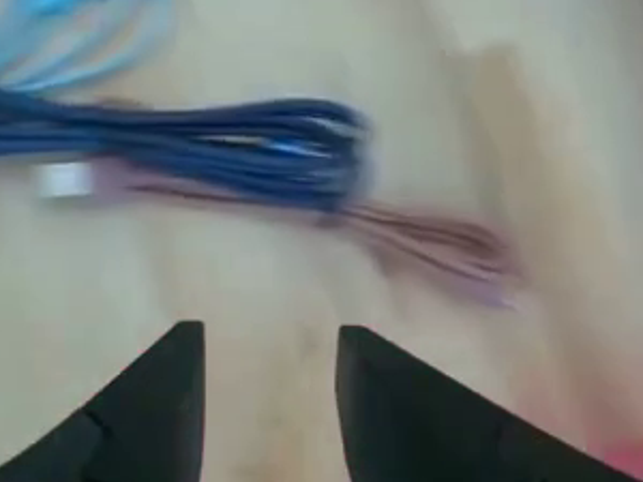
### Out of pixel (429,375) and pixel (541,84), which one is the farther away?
pixel (541,84)

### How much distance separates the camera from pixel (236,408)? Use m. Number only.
0.237

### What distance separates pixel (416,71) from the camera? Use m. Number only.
0.261

